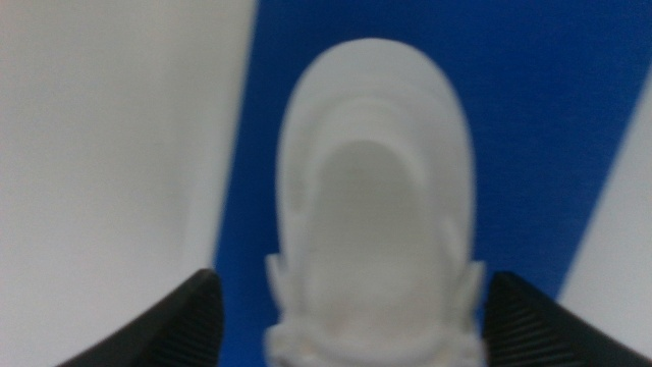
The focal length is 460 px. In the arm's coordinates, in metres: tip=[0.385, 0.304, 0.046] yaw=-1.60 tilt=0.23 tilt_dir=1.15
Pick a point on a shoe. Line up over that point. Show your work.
Shoe: pixel (372, 194)
Going straight down, the gripper lands at: (361, 276)
Offset right in the picture: about 0.002 m
Offset up in the picture: about 0.024 m
Picture right, in the arm's axes = (cos(yaw), sin(yaw)) = (cos(-1.60), sin(-1.60)) = (-0.029, -1.000)
Picture up, in the arm's axes = (-sin(yaw), cos(yaw)) = (1.000, -0.029)
Move = offset right * picture right + offset up * picture up = 0.002 * (-0.029, -1.000) + 0.024 * (1.000, -0.029) = (0.024, -0.003) m
Target = tip + move = (0.385, 0.304) + (0.024, -0.003) = (0.409, 0.301) m
Length of the move = sqrt(0.024^2 + (-0.003)^2) = 0.024 m
Lined up to begin with (within 0.02 m)? 0.024 >= 0.02, so no
